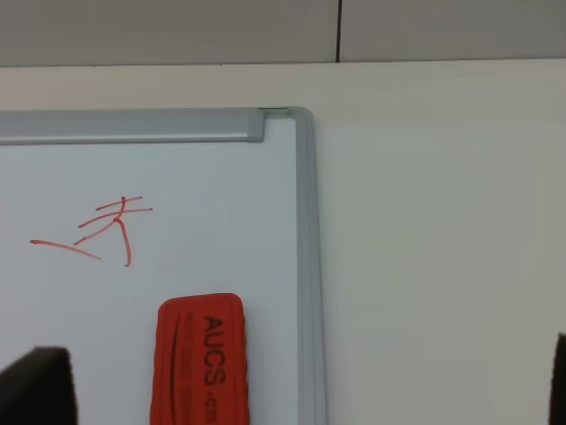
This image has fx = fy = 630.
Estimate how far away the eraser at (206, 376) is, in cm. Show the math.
Real span ≈ 5.6 cm
Endpoints: (154, 376), (246, 376)
Span in pixels = 246 − 154 = 92 px
Distance = focal length × real span / span in pixels = 630 × 5.6 / 92 = 38.3 cm
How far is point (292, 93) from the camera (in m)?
0.605
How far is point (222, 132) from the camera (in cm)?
55.4
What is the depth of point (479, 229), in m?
0.487
